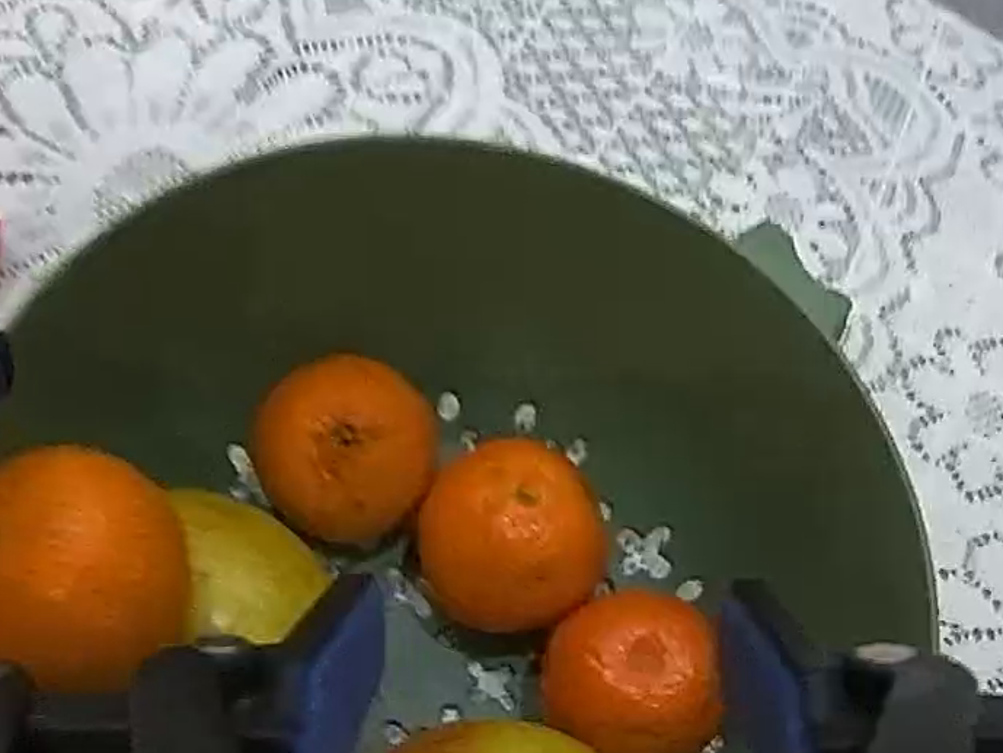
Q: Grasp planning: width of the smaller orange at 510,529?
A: 4 cm
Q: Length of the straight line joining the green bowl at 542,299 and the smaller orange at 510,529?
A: 6 cm
